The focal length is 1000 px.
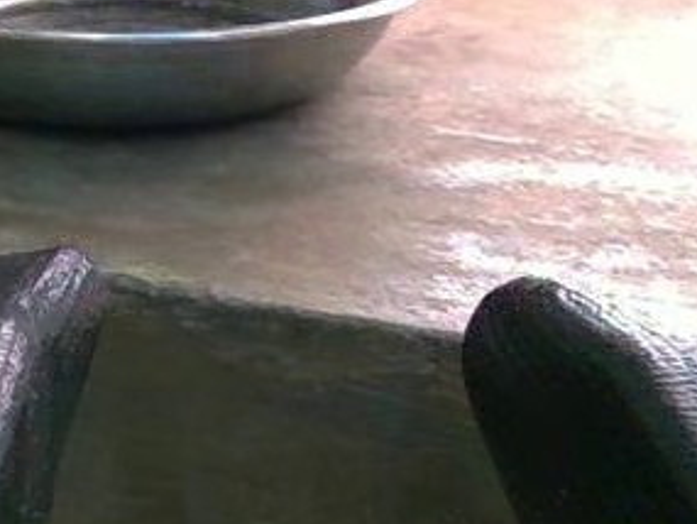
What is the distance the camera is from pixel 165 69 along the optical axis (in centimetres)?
21.1

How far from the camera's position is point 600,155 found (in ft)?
0.775

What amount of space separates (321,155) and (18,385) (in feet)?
0.521

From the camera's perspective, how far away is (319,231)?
0.192 m

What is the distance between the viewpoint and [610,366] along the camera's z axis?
8.3cm

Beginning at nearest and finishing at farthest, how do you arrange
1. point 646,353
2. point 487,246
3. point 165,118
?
1. point 646,353
2. point 487,246
3. point 165,118

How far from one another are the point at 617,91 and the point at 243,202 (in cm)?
12.6

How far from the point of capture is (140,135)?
0.225 metres

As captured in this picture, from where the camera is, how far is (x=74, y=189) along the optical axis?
0.652 ft

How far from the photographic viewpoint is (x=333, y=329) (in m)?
0.167

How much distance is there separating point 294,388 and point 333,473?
0.062 ft

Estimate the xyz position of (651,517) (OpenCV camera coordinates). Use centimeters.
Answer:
(2.1, 1.7, 7.3)

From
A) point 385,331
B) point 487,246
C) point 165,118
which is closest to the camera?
point 385,331

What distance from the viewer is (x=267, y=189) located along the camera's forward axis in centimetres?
20.7

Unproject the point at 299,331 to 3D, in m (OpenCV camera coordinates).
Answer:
(-0.009, 0.012, 0.169)

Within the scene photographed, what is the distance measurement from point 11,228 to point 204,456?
5.6 centimetres

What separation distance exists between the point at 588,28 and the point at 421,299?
190 mm

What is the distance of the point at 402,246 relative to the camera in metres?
0.190

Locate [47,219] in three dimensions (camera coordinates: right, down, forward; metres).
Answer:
(-0.058, -0.008, 0.187)

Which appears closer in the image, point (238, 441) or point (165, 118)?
point (238, 441)

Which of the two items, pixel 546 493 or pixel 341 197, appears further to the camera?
pixel 341 197

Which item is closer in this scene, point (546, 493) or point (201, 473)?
point (546, 493)

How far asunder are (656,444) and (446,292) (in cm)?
10.3
